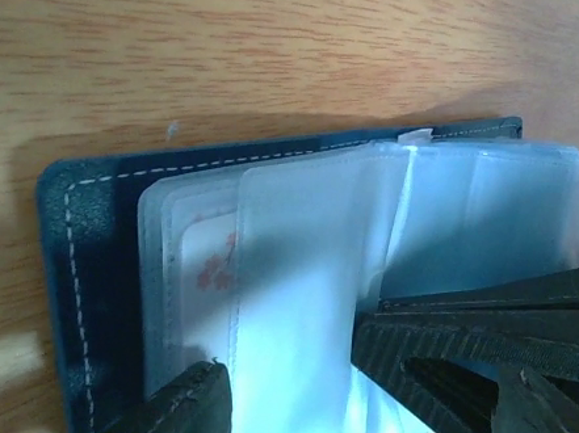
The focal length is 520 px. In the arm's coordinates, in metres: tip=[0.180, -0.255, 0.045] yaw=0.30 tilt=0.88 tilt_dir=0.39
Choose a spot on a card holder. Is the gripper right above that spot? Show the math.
Card holder: pixel (87, 197)
Where the gripper would land: (273, 338)
Gap right in the picture ≈ -0.028 m
Gap up in the picture ≈ 0.038 m
Picture right, in the arm's axes = (cos(yaw), sin(yaw)) = (cos(0.30), sin(0.30)) = (0.955, 0.296)
Picture up, in the arm's axes = (-sin(yaw), cos(yaw)) = (-0.296, 0.955)
Move = gap right × picture right + gap up × picture up = -0.028 × (0.955, 0.296) + 0.038 × (-0.296, 0.955) = (-0.038, 0.028) m
Target = tip + move = (0.180, -0.255) + (-0.038, 0.028) = (0.142, -0.227) m
Distance to move = √((-0.038)² + 0.028²) = 0.047 m
Lined up (within 0.02 m)? 0.047 ≥ 0.02, so no
